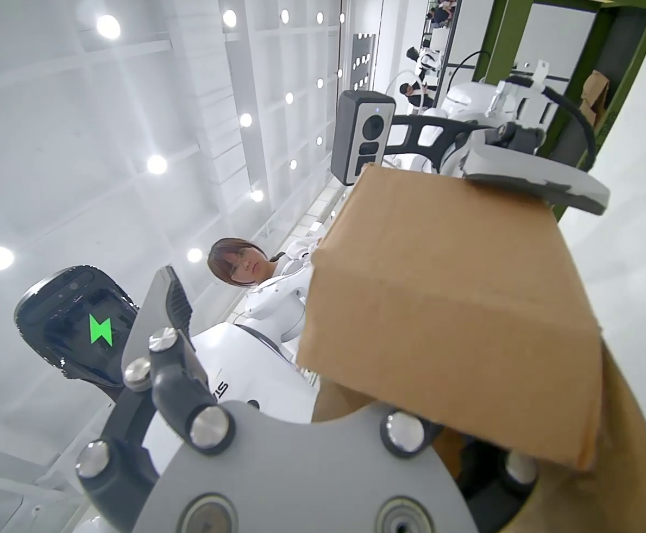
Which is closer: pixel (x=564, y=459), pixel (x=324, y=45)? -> Between pixel (x=564, y=459) and pixel (x=324, y=45), the one closer to the camera is pixel (x=564, y=459).
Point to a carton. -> (x=451, y=321)
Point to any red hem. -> This photo doesn't show any red hem.
